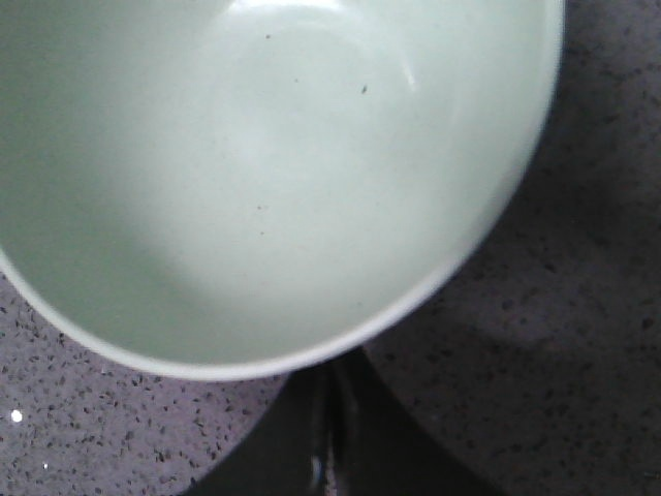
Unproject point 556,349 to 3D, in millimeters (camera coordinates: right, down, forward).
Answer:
(60, 30, 134)

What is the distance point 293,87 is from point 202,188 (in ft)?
0.130

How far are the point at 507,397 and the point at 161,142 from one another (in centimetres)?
11.9

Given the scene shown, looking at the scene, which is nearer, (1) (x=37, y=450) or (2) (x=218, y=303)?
(2) (x=218, y=303)

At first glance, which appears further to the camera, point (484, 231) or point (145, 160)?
point (145, 160)

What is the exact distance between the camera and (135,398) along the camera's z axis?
0.166 m

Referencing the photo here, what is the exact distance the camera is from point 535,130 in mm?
87

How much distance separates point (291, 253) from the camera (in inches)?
5.31

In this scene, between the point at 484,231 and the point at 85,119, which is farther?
the point at 85,119

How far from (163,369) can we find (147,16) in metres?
0.100

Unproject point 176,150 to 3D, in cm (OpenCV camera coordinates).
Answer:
(-4.4, -2.5, 14.7)

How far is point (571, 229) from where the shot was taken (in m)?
0.135

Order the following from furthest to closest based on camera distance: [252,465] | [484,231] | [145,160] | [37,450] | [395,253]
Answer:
1. [37,450]
2. [145,160]
3. [395,253]
4. [484,231]
5. [252,465]

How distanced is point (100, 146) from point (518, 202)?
11.4 centimetres

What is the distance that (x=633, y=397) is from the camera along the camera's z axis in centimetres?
12.9

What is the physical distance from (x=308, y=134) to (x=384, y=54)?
30 mm

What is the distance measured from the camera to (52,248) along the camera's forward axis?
115mm

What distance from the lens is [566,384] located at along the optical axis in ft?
0.436

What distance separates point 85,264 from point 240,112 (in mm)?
63

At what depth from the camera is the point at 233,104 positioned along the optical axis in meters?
0.153

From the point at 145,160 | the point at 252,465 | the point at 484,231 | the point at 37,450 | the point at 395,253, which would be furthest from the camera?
the point at 37,450

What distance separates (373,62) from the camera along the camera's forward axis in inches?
5.62

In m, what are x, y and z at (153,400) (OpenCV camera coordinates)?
(-0.056, 0.053, 0.164)
